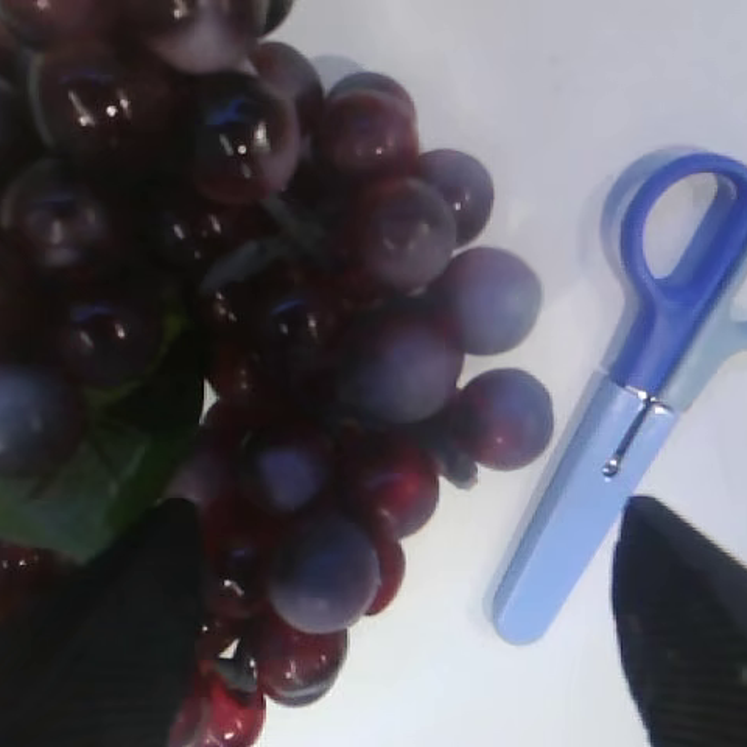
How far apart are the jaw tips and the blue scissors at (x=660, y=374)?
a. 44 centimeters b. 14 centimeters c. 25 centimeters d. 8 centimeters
d
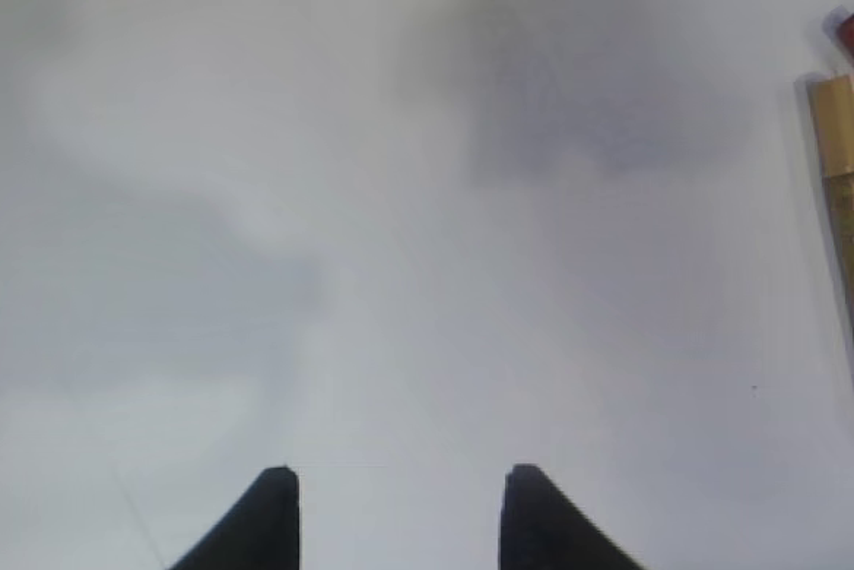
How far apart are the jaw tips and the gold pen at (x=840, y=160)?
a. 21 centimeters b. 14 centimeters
a
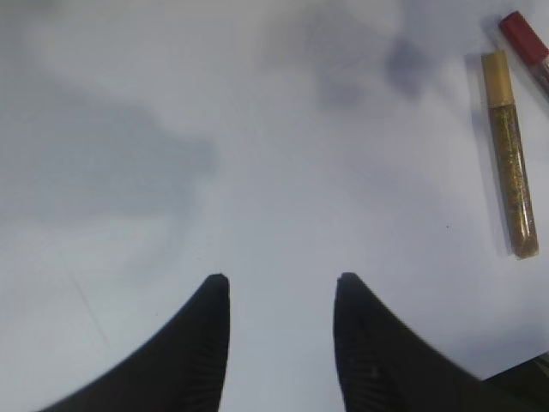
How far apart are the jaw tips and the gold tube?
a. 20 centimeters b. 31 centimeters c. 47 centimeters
a
